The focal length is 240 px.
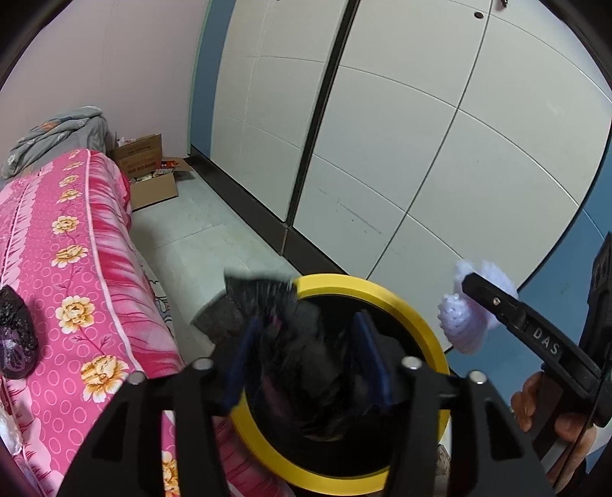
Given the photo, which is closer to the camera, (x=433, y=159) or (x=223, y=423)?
(x=223, y=423)

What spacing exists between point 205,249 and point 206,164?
650 mm

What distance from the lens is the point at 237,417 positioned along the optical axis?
163mm

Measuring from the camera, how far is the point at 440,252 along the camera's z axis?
0.546 m

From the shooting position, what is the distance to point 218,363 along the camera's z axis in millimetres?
76

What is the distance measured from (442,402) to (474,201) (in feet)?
1.766

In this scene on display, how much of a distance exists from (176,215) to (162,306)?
2.667ft

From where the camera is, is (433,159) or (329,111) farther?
(329,111)

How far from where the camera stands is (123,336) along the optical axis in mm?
165

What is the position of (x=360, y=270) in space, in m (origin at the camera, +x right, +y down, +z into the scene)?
(0.182, 0.034, 0.777)

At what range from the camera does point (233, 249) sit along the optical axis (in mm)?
1057

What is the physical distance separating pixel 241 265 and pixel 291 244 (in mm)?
239

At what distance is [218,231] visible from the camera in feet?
3.661

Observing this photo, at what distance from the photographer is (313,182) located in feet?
2.533

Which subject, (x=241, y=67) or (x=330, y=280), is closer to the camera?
(x=330, y=280)

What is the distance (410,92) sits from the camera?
16.68 inches

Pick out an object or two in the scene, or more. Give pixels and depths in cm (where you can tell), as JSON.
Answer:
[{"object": "pink flowered bed", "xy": [77, 229]}, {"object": "black plastic bag", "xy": [275, 310]}, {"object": "yellow-rimmed trash bin", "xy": [428, 337], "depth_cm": 28.2}]

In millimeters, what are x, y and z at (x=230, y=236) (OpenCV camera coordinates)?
(-373, -116, 1109)
